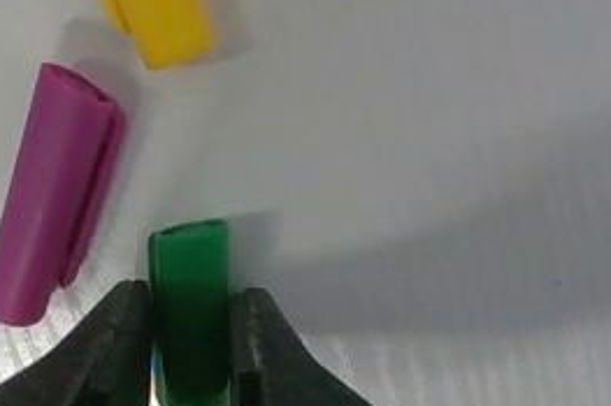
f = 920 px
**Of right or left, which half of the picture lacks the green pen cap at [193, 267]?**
Right

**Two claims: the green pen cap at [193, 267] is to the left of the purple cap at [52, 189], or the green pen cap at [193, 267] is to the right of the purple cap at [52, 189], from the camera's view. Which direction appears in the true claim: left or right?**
Right

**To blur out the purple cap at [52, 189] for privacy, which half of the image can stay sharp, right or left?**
Right

